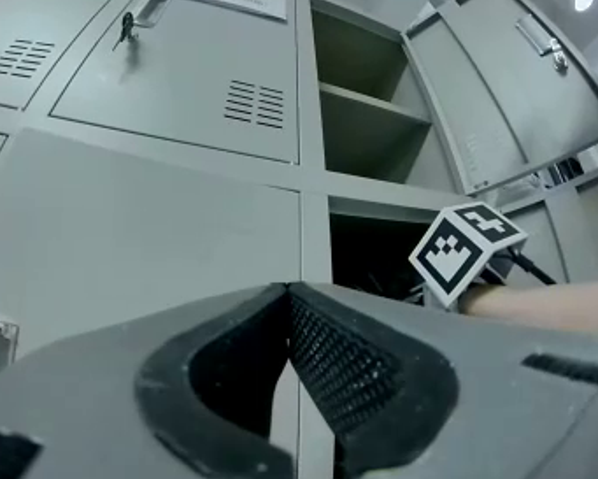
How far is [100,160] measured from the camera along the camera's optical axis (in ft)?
0.62

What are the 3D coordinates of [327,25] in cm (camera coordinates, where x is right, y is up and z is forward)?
(7.0, 45.7, 44.8)

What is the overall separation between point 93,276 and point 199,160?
13.3 centimetres

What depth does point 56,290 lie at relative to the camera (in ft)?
0.53

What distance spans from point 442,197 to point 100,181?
1.298ft

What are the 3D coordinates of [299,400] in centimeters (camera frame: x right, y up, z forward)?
(0.1, -13.0, 21.1)

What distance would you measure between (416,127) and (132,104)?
51.5 centimetres

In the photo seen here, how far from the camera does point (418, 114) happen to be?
47.2 cm

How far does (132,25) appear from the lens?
0.685ft

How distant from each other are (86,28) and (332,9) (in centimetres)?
47.5

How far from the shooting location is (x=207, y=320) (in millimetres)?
86

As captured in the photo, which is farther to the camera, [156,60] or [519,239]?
[156,60]

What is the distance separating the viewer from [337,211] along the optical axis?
0.30 m

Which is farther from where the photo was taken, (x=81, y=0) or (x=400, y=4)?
(x=400, y=4)

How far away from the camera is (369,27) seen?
0.46 m

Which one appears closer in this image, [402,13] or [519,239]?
[519,239]

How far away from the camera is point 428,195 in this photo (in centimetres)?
33.0

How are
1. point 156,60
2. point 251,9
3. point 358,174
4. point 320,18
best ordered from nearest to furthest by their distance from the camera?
point 156,60, point 251,9, point 320,18, point 358,174

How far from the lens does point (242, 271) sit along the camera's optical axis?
0.22m

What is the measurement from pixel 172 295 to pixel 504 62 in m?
0.57

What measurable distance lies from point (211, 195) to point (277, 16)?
1.090ft

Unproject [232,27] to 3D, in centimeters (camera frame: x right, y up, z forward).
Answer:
(-9.5, 29.7, 28.7)

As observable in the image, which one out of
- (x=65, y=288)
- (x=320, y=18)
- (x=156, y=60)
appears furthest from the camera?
(x=320, y=18)
